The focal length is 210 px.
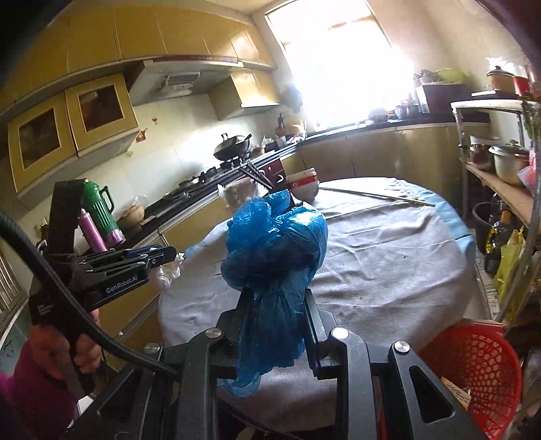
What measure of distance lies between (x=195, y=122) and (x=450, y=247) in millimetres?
1852

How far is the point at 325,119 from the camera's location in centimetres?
199.1

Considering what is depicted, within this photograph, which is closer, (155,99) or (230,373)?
(230,373)

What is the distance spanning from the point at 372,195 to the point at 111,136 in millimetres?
1204

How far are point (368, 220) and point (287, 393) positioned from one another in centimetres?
43.5

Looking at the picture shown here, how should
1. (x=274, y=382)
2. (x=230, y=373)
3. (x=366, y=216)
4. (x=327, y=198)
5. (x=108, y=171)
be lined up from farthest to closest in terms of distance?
(x=108, y=171) → (x=327, y=198) → (x=366, y=216) → (x=274, y=382) → (x=230, y=373)

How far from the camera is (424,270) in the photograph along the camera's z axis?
279mm

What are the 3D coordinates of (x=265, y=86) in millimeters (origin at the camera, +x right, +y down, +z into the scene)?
(-91, -1590, 1749)

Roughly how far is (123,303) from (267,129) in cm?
233.8

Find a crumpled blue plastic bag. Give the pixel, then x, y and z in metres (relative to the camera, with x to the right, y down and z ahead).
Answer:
[276, 244], at (0.001, 0.003, 0.109)

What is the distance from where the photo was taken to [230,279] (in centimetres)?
11.9

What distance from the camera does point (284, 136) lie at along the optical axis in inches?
75.47

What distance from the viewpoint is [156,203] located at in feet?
4.059

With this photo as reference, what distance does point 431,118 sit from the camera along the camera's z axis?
3.335ft

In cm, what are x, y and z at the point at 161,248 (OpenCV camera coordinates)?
(-12.6, 1.2, 20.9)

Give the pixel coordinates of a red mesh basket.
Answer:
[473, 365]

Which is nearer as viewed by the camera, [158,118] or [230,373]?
[230,373]

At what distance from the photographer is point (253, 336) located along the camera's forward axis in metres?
0.099

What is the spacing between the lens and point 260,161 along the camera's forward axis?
4.193ft
